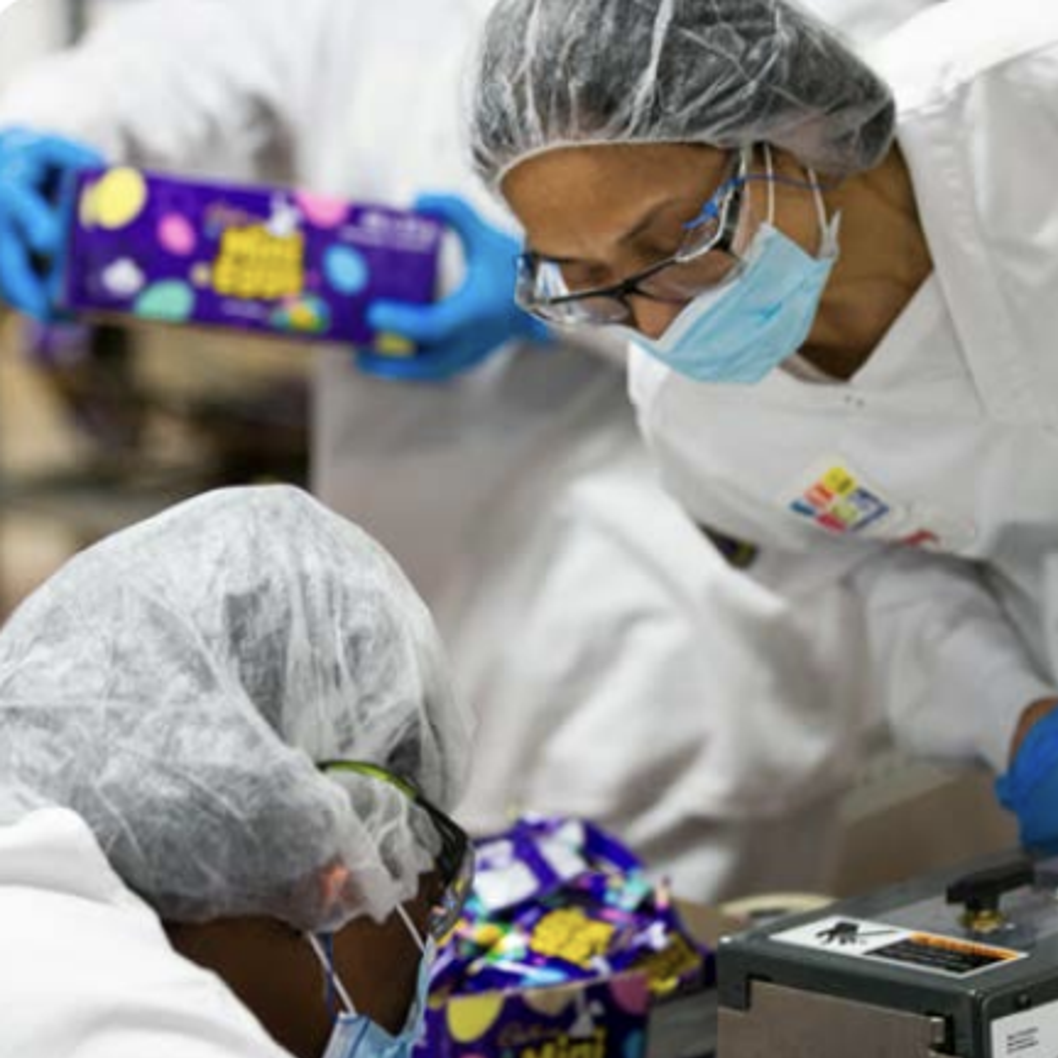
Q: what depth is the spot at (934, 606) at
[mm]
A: 2570 millimeters
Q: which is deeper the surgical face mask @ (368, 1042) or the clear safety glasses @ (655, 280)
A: the clear safety glasses
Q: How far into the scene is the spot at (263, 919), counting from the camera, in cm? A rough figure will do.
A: 182 centimeters
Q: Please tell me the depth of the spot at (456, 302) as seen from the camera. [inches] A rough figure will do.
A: 119 inches
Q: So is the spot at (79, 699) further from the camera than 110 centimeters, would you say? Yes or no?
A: yes
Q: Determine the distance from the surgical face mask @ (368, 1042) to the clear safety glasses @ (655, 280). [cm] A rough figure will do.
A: 59 centimeters
